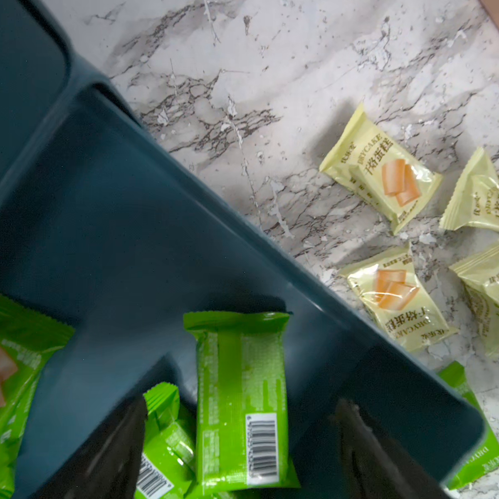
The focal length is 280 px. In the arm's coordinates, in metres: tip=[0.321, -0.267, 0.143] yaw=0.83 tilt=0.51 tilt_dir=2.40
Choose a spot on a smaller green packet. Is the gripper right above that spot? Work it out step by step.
Smaller green packet: pixel (166, 436)
Where the gripper would land: (239, 361)
Offset right in the image ≈ -0.038 m
Offset up in the image ≈ -0.037 m
Image right, in the arm's axes = (cos(yaw), sin(yaw)) = (cos(0.83), sin(0.83)) = (0.675, 0.738)
Image up, in the arm's axes = (-sin(yaw), cos(yaw)) = (-0.738, 0.675)
Move = offset right × image right + offset up × image up = -0.038 × (0.675, 0.738) + (-0.037) × (-0.738, 0.675) = (0.002, -0.053) m
Goal = tip + move = (0.321, -0.267) + (0.002, -0.053) = (0.323, -0.320) m
Length of the move = √(0.002² + (-0.053)²) = 0.053 m
Lined up (within 0.02 m)? 0.053 ≥ 0.02, so no
